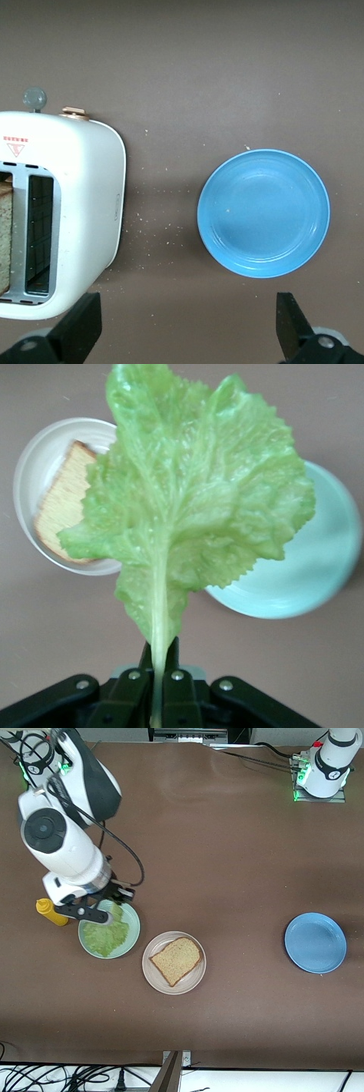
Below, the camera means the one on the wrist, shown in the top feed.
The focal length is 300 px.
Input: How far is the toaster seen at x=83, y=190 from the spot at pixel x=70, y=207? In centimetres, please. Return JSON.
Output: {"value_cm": 2.1}
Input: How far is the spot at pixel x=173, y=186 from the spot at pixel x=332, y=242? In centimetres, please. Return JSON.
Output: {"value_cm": 27.1}
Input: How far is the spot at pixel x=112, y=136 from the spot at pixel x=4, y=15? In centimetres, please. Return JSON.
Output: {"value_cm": 23.7}
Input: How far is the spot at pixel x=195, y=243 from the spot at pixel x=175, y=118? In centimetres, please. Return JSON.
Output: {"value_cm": 19.8}
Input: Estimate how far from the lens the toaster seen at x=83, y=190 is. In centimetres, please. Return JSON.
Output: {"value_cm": 31.6}
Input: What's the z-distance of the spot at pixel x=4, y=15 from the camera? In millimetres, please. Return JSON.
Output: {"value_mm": 450}
